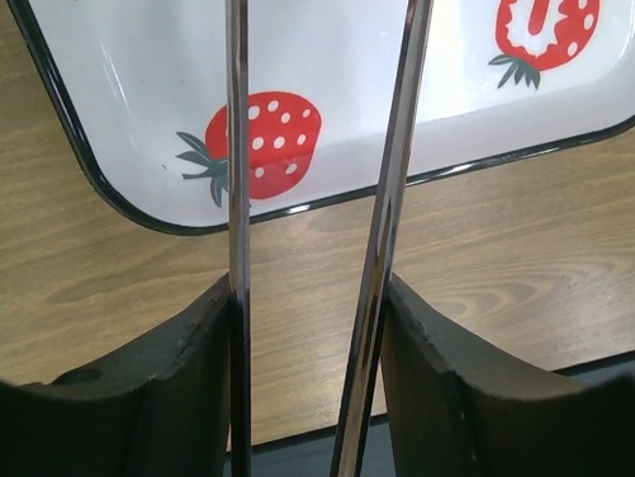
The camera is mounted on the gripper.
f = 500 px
Report the distance the tray at <557, 50> lies ahead of the fingertips along the gripper's heading. Answer in centimeters. Approximately 11.6 centimeters
Where does the tray at <557, 50> sit, left or right, with respect to the gripper? Right
